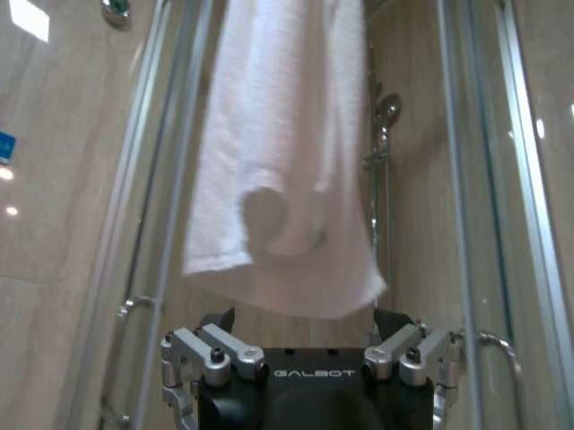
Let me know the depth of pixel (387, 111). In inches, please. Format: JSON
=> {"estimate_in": 49.3}
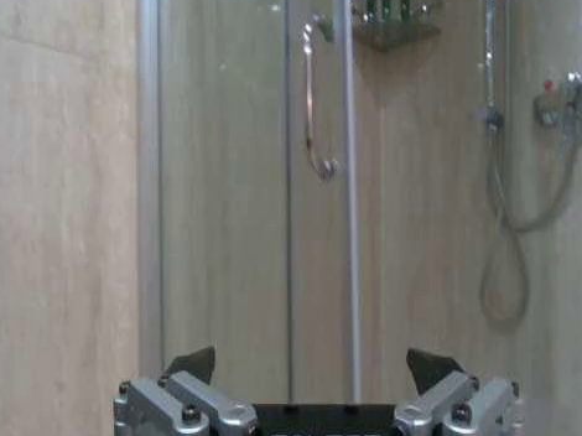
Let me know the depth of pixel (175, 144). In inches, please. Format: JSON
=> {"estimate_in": 30.2}
